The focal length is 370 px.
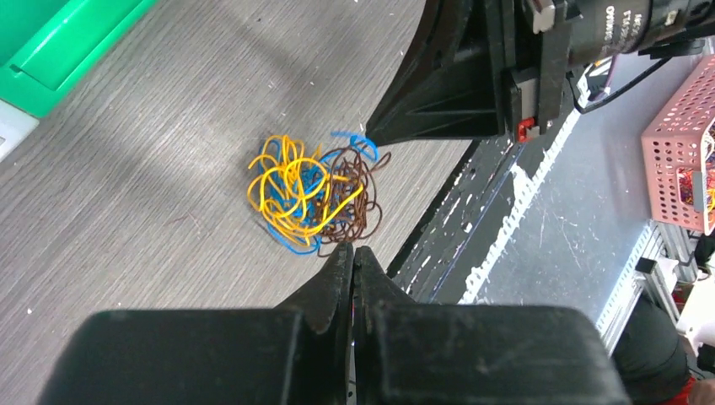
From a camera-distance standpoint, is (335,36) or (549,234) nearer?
(335,36)

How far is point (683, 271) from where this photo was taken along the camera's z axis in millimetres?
793

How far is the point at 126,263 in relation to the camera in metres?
0.24

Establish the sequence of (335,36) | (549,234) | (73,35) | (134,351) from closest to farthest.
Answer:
(134,351) < (73,35) < (335,36) < (549,234)

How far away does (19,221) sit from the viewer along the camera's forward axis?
0.21 metres

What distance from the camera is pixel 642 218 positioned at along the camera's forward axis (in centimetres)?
67.0

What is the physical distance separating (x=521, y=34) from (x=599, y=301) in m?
0.64

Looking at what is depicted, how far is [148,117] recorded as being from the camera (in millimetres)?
234

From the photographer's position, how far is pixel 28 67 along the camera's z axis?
0.17 m

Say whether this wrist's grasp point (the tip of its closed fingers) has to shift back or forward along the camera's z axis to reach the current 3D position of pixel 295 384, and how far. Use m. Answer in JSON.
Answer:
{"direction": "back", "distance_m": 0.111}

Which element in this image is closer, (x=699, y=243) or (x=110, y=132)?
(x=110, y=132)

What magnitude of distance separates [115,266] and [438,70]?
23.3 centimetres

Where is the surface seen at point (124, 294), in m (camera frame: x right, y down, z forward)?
(-0.157, 0.060, 0.243)

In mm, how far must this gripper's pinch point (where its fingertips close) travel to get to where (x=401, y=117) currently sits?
92

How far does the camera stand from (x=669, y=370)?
75.1 cm

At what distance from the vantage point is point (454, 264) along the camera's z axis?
0.41m

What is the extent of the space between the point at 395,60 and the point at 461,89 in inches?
6.18

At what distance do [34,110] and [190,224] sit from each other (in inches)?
4.29

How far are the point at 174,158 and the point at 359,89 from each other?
15.7 cm

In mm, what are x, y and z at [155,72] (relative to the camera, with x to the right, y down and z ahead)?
(-129, -84, 232)

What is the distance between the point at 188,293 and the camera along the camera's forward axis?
26.6 cm

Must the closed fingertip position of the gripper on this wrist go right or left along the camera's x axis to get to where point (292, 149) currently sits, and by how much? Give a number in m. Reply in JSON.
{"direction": "left", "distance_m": 0.049}

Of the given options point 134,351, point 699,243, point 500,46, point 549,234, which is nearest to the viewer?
point 134,351

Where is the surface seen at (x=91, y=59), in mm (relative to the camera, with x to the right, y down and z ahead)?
(-138, -75, 187)

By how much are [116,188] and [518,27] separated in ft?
0.80

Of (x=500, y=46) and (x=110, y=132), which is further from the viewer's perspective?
(x=110, y=132)

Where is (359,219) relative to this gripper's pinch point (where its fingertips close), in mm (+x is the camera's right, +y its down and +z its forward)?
(4, -5, 162)
